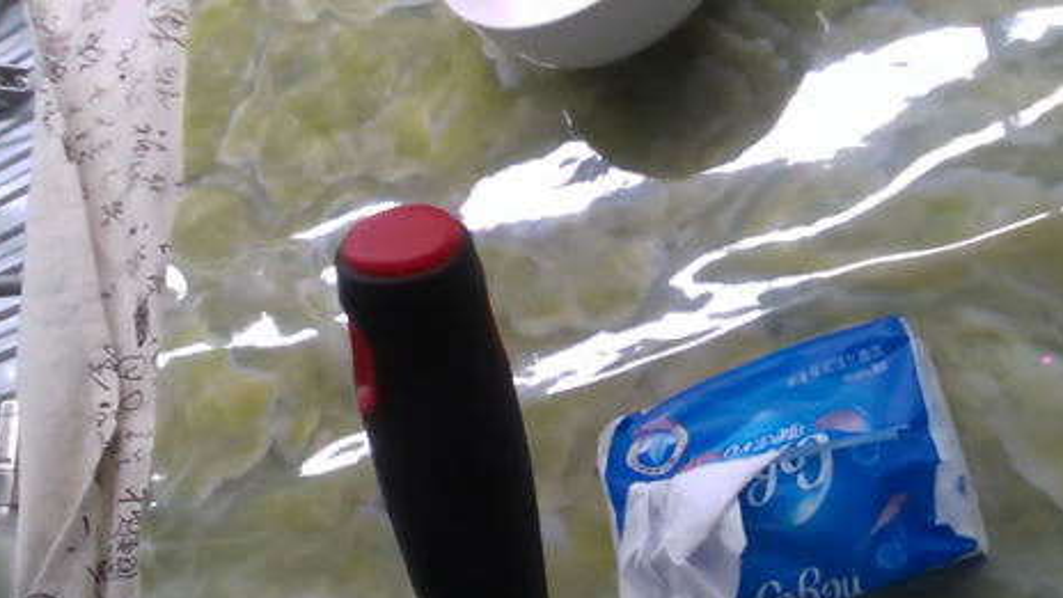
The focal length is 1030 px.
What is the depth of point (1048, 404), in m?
0.42
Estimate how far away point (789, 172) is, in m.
0.51
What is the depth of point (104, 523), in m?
0.67
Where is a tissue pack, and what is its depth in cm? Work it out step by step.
Location: (789, 491)
Endpoints: (617, 540), (951, 428)
Size in pixels = √((951 − 617)² + (540 − 428)²) = 352 px
True size ≈ 14.1 cm
Depth = focal length × true size / size in pixels = 1030 × 14.1 / 352 = 41.3 cm
